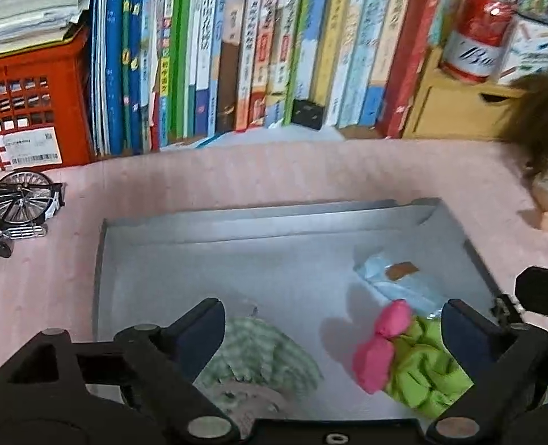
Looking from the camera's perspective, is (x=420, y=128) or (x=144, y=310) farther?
(x=420, y=128)

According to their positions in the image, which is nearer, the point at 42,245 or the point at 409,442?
the point at 409,442

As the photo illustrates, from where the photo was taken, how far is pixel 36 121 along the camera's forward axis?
353 mm

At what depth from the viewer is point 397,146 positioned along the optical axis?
1.610 feet

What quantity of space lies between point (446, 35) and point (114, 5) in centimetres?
37.2

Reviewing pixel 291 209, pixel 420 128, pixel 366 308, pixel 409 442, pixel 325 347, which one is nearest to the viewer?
pixel 409 442

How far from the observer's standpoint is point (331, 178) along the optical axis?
43.4 centimetres

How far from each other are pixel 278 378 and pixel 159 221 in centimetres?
16.1

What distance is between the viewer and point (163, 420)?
0.215ft

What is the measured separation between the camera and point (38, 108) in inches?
13.49

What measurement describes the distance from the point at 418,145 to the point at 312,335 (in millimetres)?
309

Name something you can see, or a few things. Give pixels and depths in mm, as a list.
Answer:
- grey shallow box (157,237): 333 mm
- pale blue packet (399,279): 324 mm
- green checked cloth toy (260,364): 224 mm

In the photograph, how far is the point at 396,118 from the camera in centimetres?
48.8

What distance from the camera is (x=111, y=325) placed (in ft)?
0.91

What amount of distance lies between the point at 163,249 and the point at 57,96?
172 millimetres

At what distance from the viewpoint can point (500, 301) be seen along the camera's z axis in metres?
0.29

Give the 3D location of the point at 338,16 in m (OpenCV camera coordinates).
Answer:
(0.066, -0.225, 0.421)

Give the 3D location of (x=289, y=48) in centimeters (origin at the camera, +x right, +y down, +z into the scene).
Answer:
(1.3, -18.7, 42.9)
